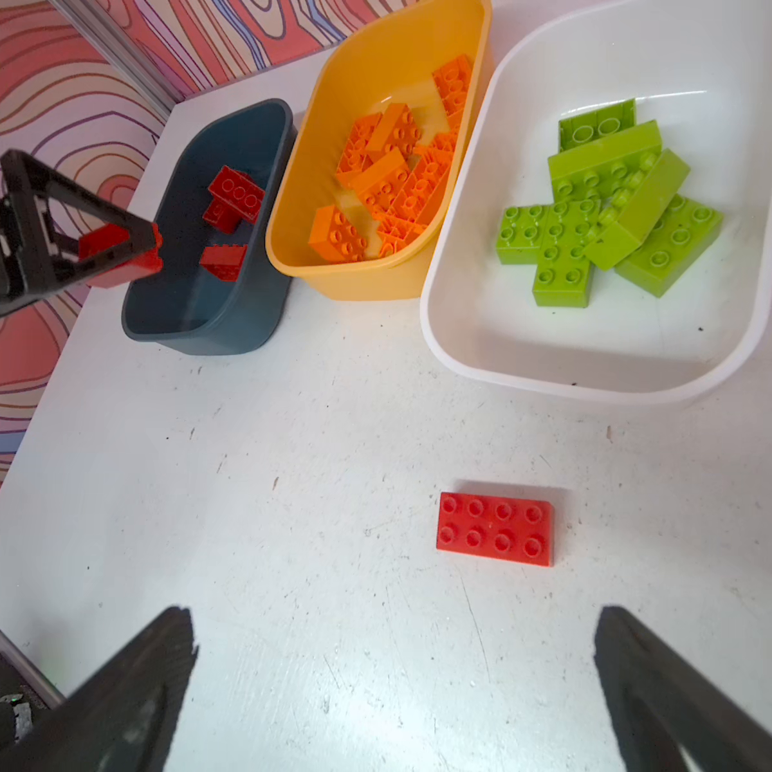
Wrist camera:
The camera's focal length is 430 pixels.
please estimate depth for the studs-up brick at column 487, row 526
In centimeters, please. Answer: 24.7
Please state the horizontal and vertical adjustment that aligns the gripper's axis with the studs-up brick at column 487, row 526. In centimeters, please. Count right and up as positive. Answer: 5.9, -9.2
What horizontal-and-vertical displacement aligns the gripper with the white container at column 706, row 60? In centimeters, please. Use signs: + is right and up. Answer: 20.2, 13.5
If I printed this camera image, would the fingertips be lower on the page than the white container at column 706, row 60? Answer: yes
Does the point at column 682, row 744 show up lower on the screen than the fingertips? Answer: yes
